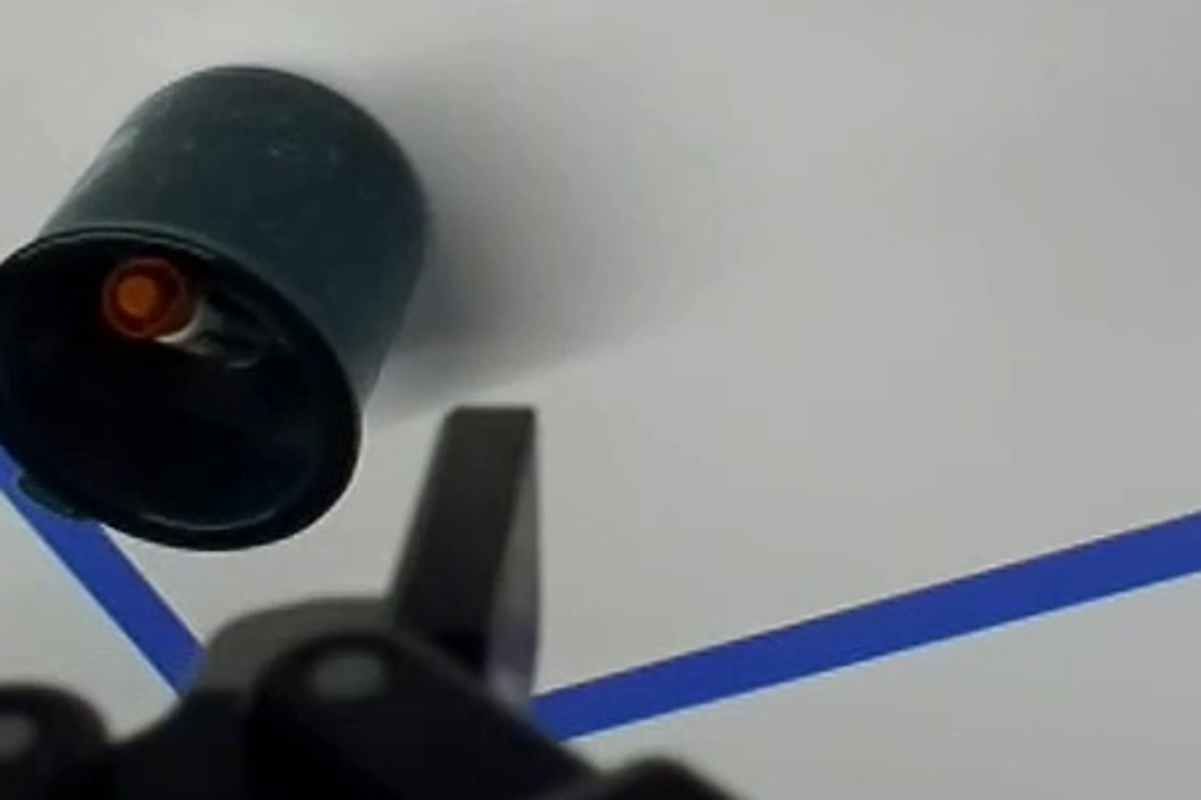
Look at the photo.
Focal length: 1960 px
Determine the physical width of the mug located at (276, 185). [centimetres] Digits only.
9.2

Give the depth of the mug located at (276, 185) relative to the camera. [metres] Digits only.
0.507

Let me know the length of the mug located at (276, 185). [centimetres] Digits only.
13.2

